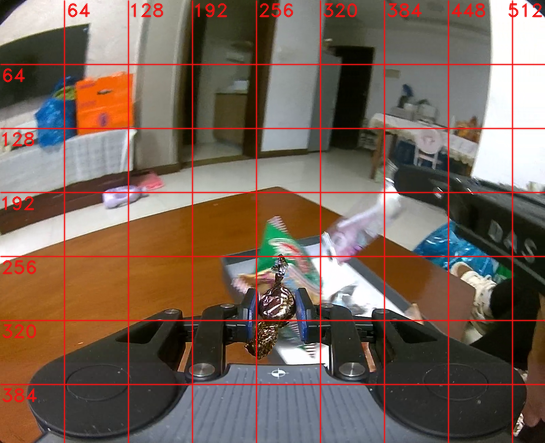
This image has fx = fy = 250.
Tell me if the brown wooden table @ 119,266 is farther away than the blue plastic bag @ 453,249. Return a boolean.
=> False
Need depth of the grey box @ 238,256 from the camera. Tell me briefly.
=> Roughly 0.35 meters from the viewpoint.
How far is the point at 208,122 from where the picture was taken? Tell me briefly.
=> Looks like 3.71 meters.
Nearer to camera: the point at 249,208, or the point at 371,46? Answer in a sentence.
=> It's the point at 249,208.
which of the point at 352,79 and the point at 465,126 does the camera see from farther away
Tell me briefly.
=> the point at 352,79
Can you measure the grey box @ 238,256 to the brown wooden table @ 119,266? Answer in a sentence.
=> That's roughly 0.20 meters.
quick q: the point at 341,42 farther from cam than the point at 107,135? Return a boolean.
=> True
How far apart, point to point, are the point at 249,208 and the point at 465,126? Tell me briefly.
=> Estimated: 2.74 meters.
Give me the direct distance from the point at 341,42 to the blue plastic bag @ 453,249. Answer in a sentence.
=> My estimate is 5.68 meters.
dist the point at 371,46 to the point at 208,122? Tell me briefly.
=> ~3.77 meters
